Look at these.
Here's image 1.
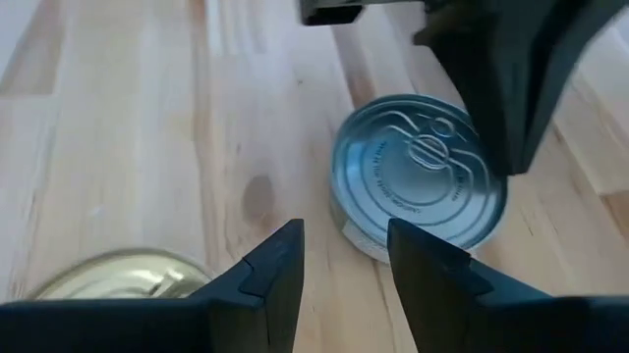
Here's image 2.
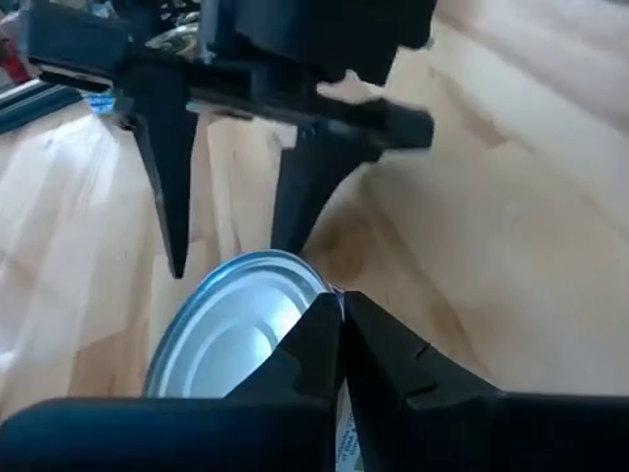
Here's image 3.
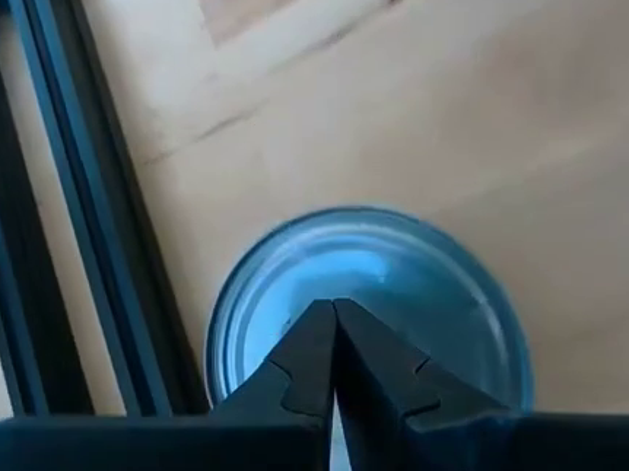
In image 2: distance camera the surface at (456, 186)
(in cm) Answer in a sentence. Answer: Relative to the camera, the surface at (456, 186) sits at a depth of 22.7 cm.
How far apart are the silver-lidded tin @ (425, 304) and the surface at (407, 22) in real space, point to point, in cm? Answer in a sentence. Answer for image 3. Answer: The surface at (407, 22) lies at a distance from the silver-lidded tin @ (425, 304) of about 9.1 cm.
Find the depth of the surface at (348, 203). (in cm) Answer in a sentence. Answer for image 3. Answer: Measured from the camera, the surface at (348, 203) is 15.2 cm away.
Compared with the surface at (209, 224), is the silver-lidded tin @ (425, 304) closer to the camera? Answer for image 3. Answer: Yep.
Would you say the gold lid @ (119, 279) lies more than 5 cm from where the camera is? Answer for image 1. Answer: Yep.
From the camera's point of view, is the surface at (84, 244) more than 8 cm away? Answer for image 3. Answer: Yep.
